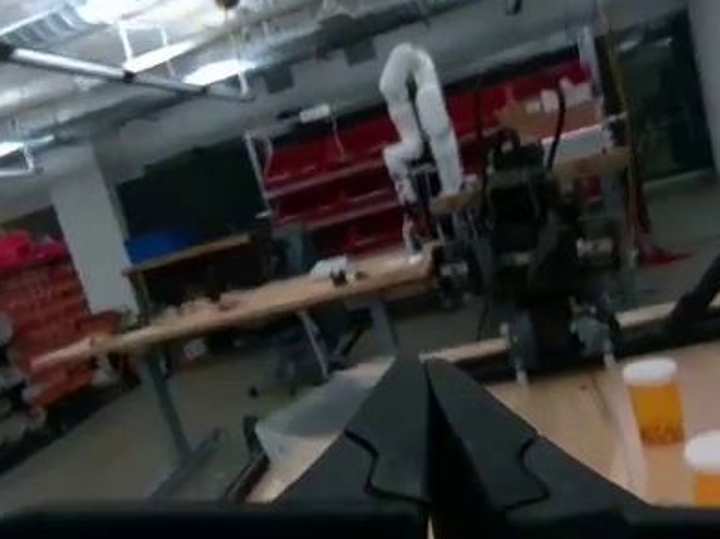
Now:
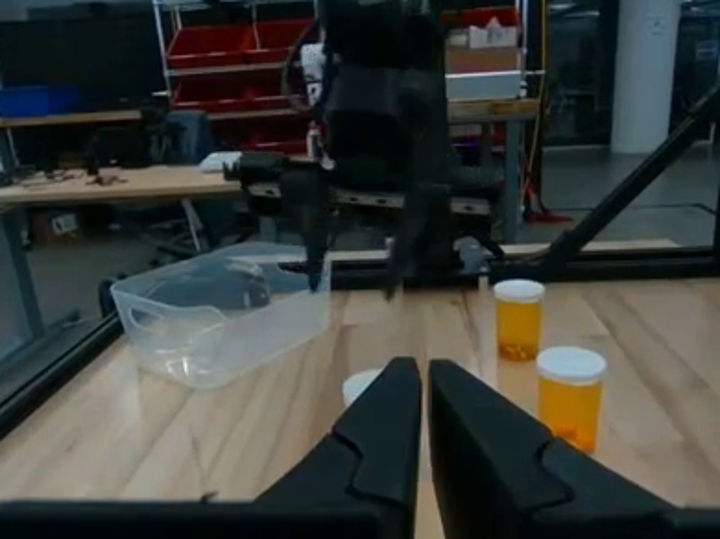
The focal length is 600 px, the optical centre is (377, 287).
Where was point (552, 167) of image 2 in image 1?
[657, 203]
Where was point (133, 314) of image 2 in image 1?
[281, 452]
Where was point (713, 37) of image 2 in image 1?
out of view
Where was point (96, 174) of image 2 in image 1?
[219, 300]
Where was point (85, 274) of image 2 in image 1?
[220, 393]
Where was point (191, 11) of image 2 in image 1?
[279, 137]
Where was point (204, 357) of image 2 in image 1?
hidden
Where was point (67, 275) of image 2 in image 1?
[204, 396]
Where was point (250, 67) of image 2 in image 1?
[338, 174]
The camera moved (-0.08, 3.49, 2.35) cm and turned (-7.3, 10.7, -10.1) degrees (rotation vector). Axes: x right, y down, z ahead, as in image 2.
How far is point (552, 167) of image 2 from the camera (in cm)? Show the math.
In image 1: (657, 203)
Lens distortion: small
With the camera's turn undone = (657, 203) rotated by (7.3, -10.7, 10.1) degrees = (551, 171)
Parallax in y = 171 - 167 = 4 px, too small to triangulate
Depth by eye ≈ 520.8 cm
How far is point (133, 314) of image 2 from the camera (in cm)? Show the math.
In image 1: (281, 452)
Lens distortion: small
With the camera's turn undone = (281, 452) rotated by (7.3, -10.7, 10.1) degrees = (143, 349)
Parallax in y = 349 - 314 = 35 px
Pixels from centre = 349 - 287 = 62 px
Depth = (focal length × move down - pixels from centre × move ahead) / parallax = (600 × 3.49 - 62 × 2.35) / 35 = (2094 - 145.7) / 35 = 1948.3 / 35 = 55.7 cm
